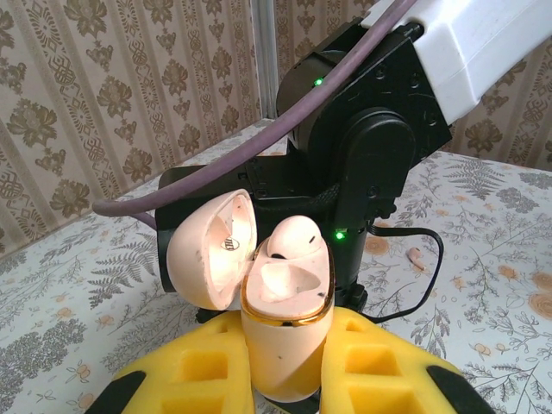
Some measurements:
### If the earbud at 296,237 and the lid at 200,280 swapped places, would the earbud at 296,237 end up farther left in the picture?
yes

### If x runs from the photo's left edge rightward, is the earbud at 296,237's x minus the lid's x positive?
yes

